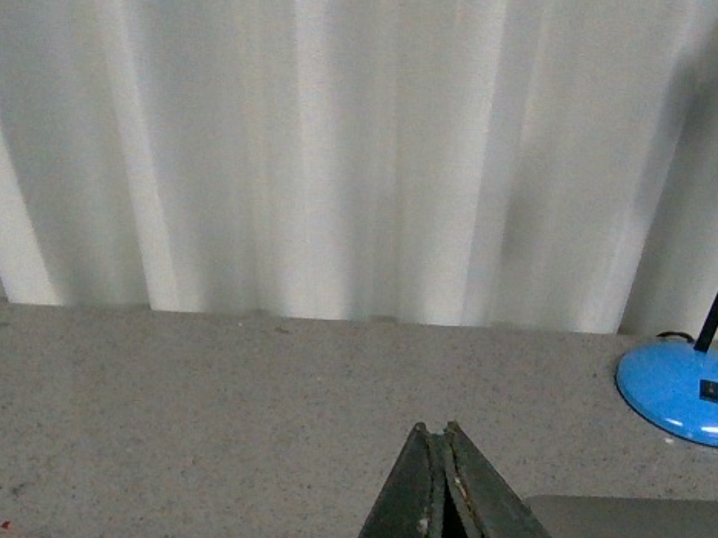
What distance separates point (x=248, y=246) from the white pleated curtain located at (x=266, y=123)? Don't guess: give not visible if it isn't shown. ~13.8 centimetres
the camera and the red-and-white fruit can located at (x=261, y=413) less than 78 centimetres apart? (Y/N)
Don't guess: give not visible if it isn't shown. not visible
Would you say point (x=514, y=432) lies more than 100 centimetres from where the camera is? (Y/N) N
